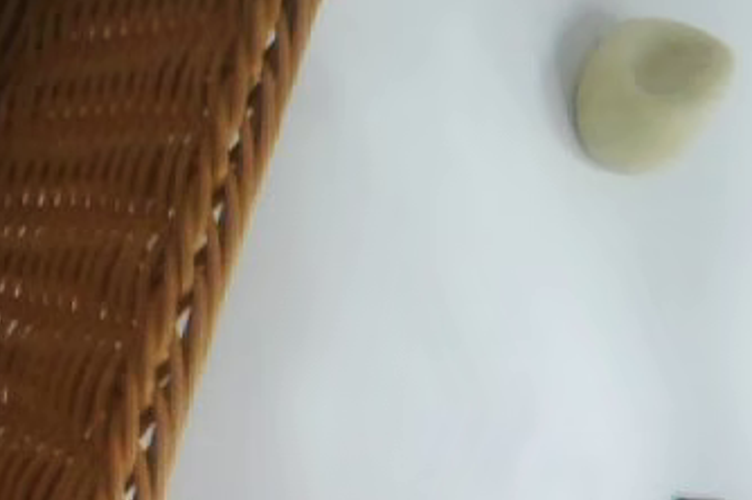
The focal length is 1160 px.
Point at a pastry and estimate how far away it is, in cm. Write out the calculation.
Location: (647, 91)
Opposite edges: (610, 167), (681, 24)
Span in pixels = sqrt((681 - 610)^2 + (167 - 24)^2) = 160 px
True span: about 5.8 cm
Depth = focal length * true span / span in pixels = 1160 * 5.8 / 160 = 42.0 cm
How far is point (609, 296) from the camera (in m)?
0.48
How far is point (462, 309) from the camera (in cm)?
42.5
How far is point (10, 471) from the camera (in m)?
0.24
